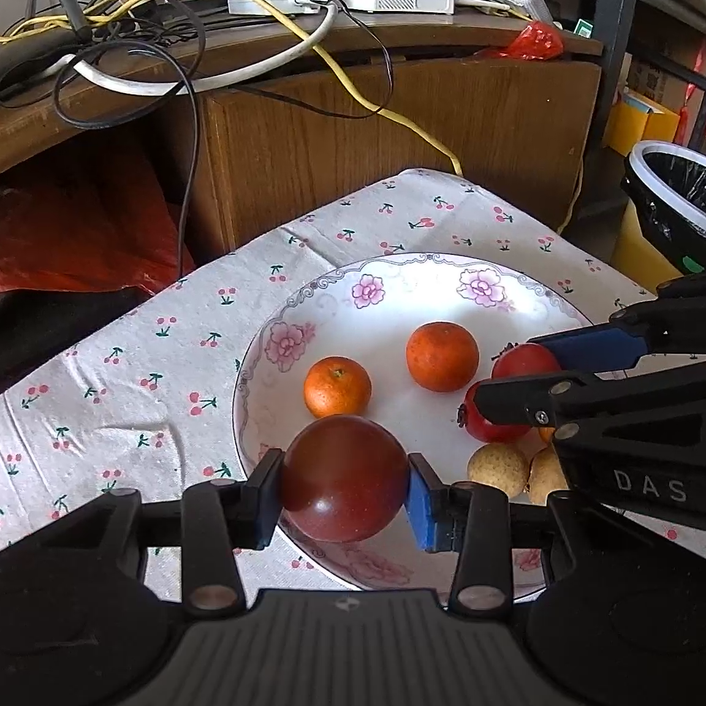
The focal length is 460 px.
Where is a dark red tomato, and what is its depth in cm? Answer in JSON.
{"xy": [344, 473], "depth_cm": 12.5}
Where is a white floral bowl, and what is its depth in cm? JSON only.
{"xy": [361, 310], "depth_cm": 24.5}
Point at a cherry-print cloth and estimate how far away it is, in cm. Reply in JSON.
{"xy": [133, 407], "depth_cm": 21.7}
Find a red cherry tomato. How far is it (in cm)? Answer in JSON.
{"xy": [521, 360], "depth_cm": 16.8}
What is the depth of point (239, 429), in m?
0.18
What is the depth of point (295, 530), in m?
0.15
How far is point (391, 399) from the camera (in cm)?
21.9
